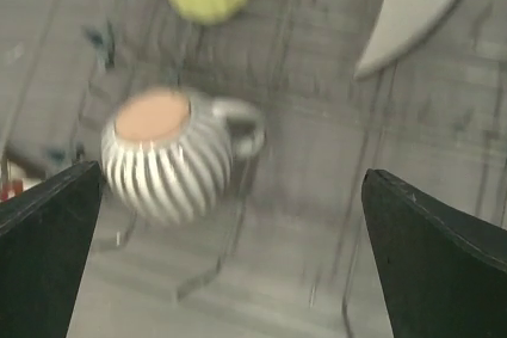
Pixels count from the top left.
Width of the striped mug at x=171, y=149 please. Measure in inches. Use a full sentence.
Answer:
The width of the striped mug at x=171, y=149 is 3.9 inches.
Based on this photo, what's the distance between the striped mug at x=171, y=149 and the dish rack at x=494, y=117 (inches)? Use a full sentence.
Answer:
The real-world distance between the striped mug at x=171, y=149 and the dish rack at x=494, y=117 is approximately 11.8 inches.
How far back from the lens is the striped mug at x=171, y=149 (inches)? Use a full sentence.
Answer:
The striped mug at x=171, y=149 is at a depth of 13.0 inches.
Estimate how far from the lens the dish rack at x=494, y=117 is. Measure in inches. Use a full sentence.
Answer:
The picture puts the dish rack at x=494, y=117 at a depth of 16.8 inches.
